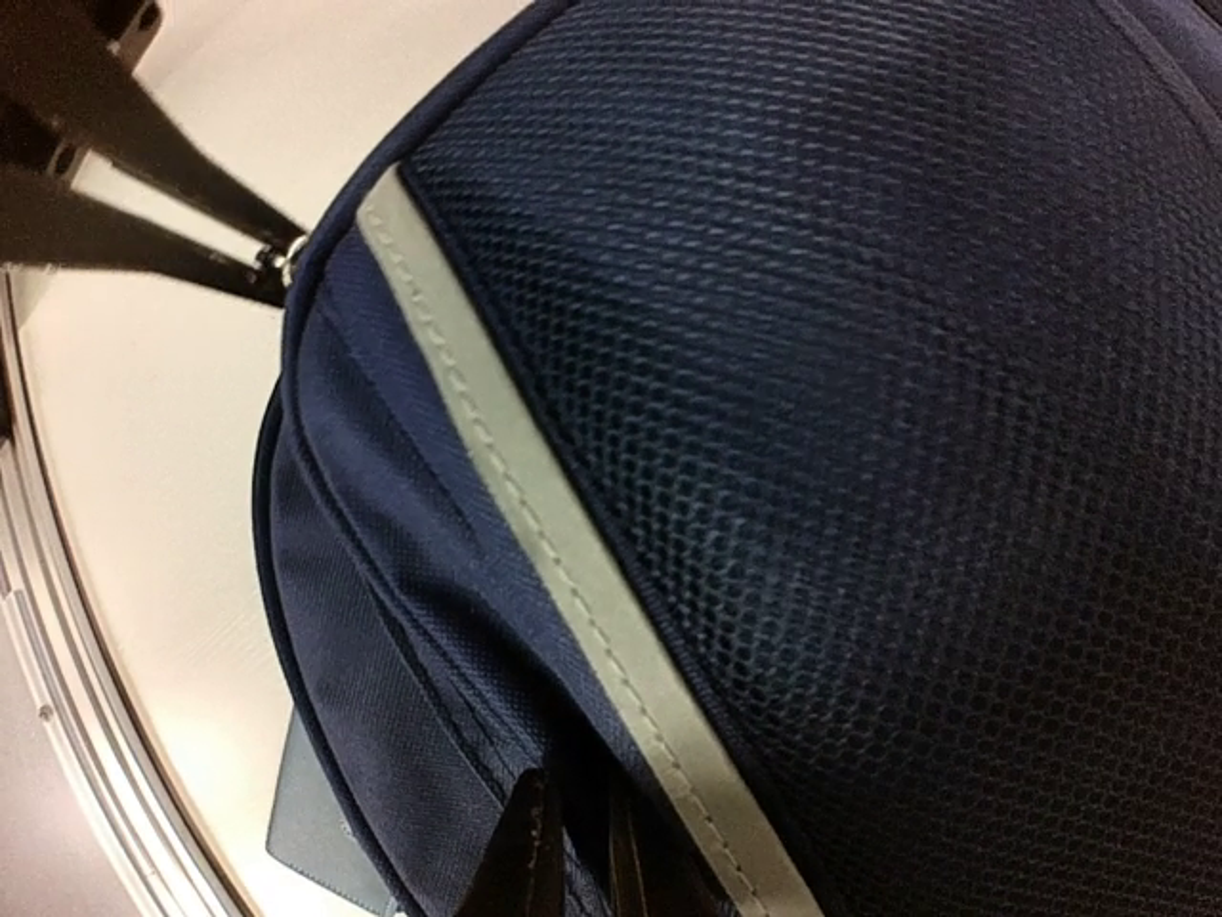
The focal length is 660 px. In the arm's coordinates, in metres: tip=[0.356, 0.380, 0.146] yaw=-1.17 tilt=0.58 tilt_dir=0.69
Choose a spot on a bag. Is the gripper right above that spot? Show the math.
Bag: at (736, 467)
Going straight down, the gripper lands at: (611, 789)
Error right in the image ≈ 0.018 m
Error up in the image ≈ 0.048 m
Image right, in the arm's axes = (cos(yaw), sin(yaw)) = (cos(-1.17), sin(-1.17)) = (0.390, -0.921)
Image up, in the arm's axes = (-sin(yaw), cos(yaw)) = (0.921, 0.390)
Move = error right · image right + error up · image up = 0.018 · (0.390, -0.921) + 0.048 · (0.921, 0.390) = (0.051, 0.002) m
Target = tip + move = (0.356, 0.380) + (0.051, 0.002) = (0.407, 0.382) m
Length of the move = √(0.051² + 0.002²) = 0.051 m
Lined up (within 0.02 m)? 0.051 ≥ 0.02, so no
